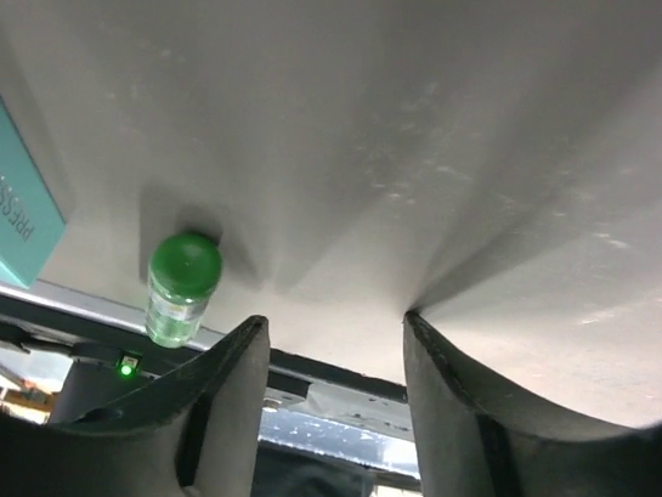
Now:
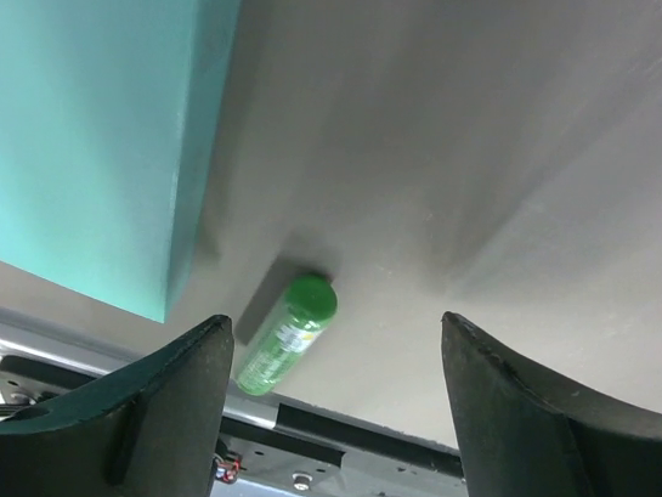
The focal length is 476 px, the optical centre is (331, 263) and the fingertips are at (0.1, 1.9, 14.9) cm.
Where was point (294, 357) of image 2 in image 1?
[185, 324]
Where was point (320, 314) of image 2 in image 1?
[197, 285]
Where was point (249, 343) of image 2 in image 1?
[146, 288]
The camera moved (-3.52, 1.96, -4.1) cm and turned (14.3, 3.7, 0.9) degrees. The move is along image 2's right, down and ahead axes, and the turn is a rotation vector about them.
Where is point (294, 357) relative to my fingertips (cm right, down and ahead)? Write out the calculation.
Match in image 1: (185, 324)
Lens distortion: small
With the camera's turn undone = (185, 324) rotated by (-14.3, -3.7, -0.9) degrees = (141, 457)
Shift in x = 141 - 294 = -153 px
Pixels from centre = 141 - 331 = -190 px
Depth = (focal length * move right - pixels from centre * move ahead) / shift = (476 * (-3.52) - (-190) * (-4.1)) / (-153) = (-1675.52 - 779) / (-153) = -2454.52 / (-153) = 16.0 cm
Right of the camera = (x - centre x) * depth / focal length = (294 - 331) * 16.0 / 476 = -1.2 cm
Down from the camera = (y - centre y) * depth / focal length = (357 - 263) * 16.0 / 476 = 3.2 cm
From the fingertips = (right, down, depth) - fingertips = (-1.2, 3.2, 16.0) - (0.1, 1.9, 14.9) = (-1.3, 1.3, 1.1) cm
Between the fingers? maybe
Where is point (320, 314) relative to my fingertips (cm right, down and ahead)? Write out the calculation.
Match in image 1: (197, 285)
Lens distortion: small
With the camera's turn undone = (197, 285) rotated by (-14.3, -3.7, -0.9) degrees = (157, 412)
Shift in x = 157 - 320 = -163 px
Pixels from centre = 157 - 331 = -174 px
Depth = (focal length * move right - pixels from centre * move ahead) / shift = (476 * (-3.52) - (-174) * (-4.1)) / (-163) = (-1675.52 - 713.4) / (-163) = -2388.92 / (-163) = 14.7 cm
Right of the camera = (x - centre x) * depth / focal length = (320 - 331) * 14.7 / 476 = -0.3 cm
Down from the camera = (y - centre y) * depth / focal length = (314 - 263) * 14.7 / 476 = 1.6 cm
From the fingertips = (right, down, depth) - fingertips = (-0.3, 1.6, 14.7) - (0.1, 1.9, 14.9) = (-0.4, -0.3, -0.2) cm
Between the fingers? yes
